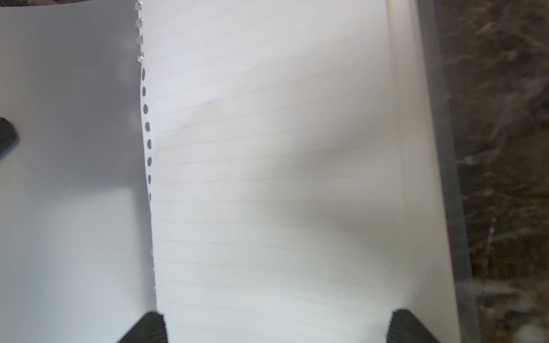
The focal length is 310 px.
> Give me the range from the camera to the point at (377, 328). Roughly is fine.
0.11 m
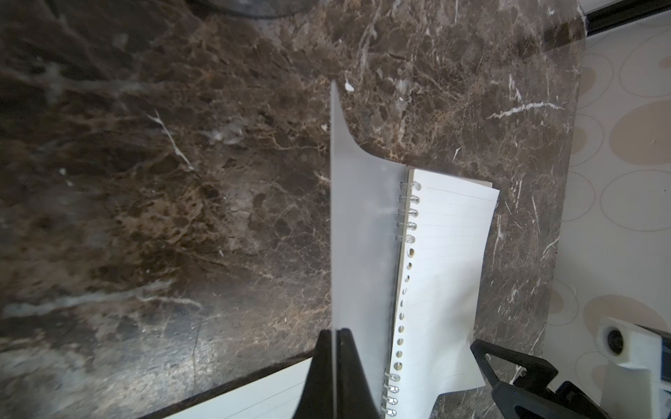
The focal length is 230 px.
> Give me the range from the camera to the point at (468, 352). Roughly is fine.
0.28 m
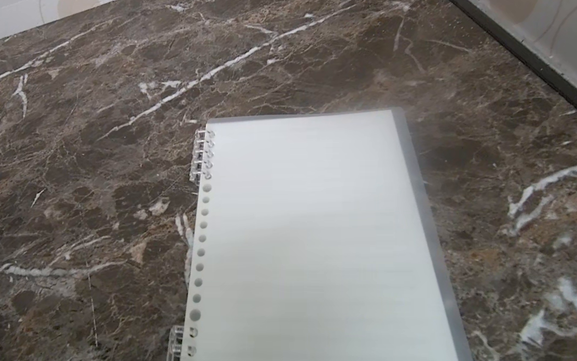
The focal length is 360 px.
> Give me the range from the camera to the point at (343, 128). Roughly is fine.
0.29 m
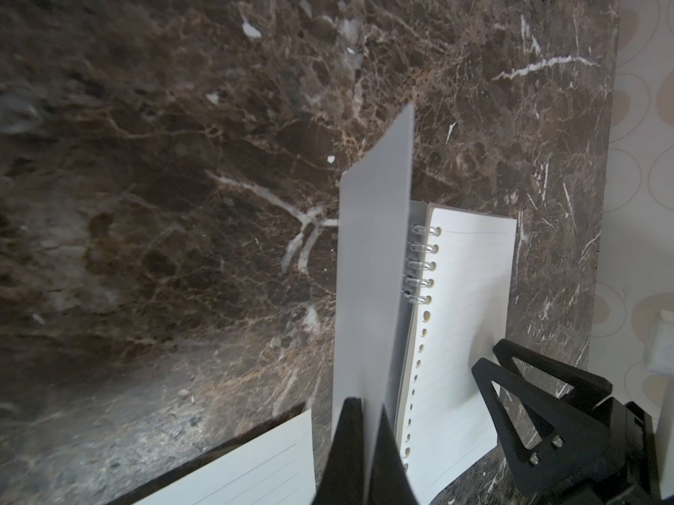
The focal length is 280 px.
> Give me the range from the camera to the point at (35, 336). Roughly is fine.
0.09 m
